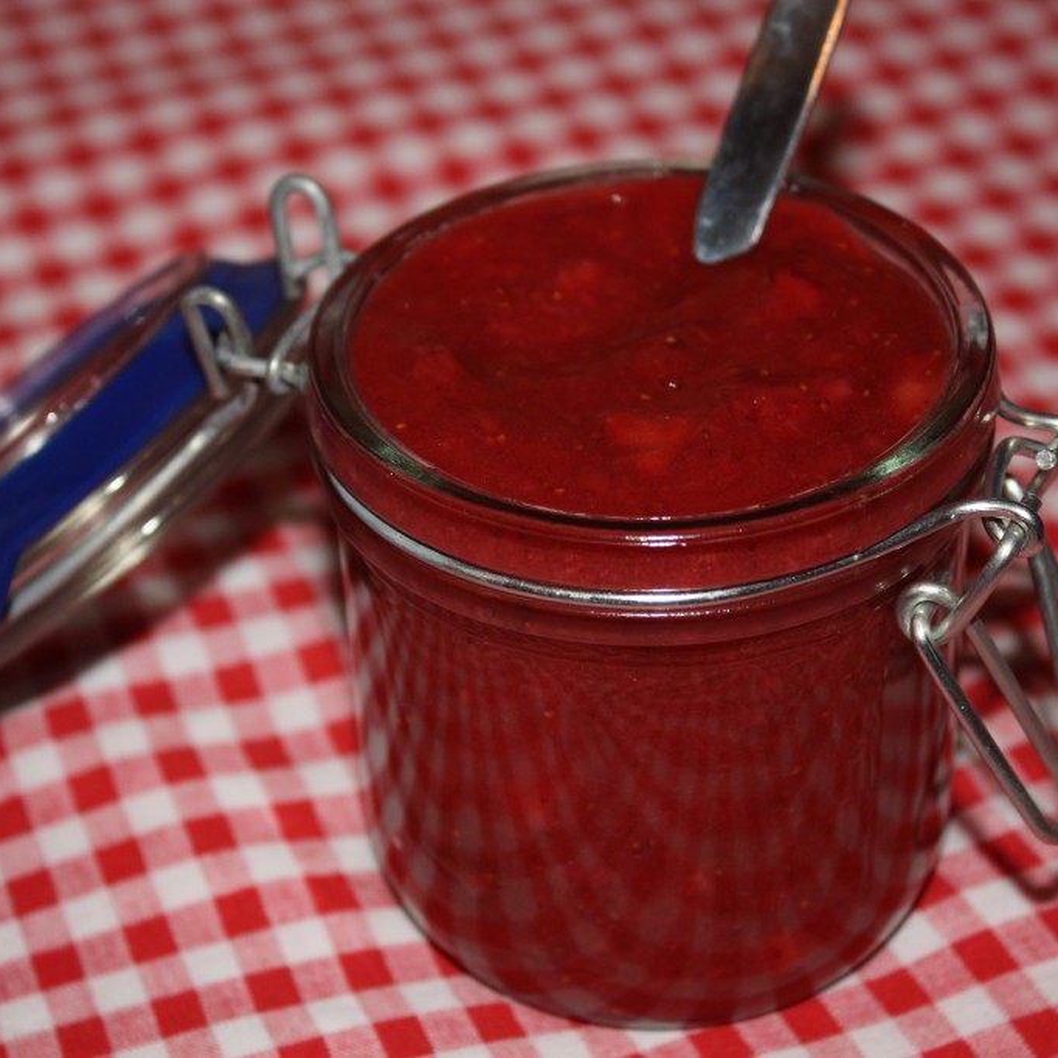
Prompt: Tell me the distance between point 812,534 and the metal wire bail clasp @ 1057,616.
Response: ~6.7 centimeters

Prompt: How far away from the viewer does the blue rubber seal @ 38,487 sit?
Response: ~41.9 centimeters

Prompt: Using depth, how far is the jar lid @ 79,463 from the blue rubber seal @ 38,487?
Response: ~0.8 centimeters

Prompt: Depth of the glass jar @ 656,684 from the viewer?
Response: ~37.7 centimeters

